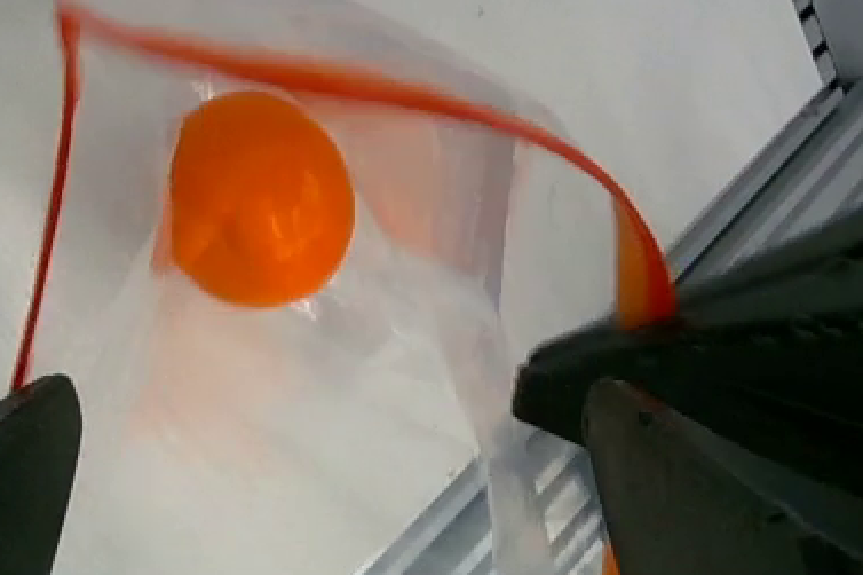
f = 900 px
Looking down the gripper's axis, the fingertips are behind the orange toy fruit by 150mm.
Lining my fingers up with the orange toy fruit takes a sideways move of 31mm to the left.
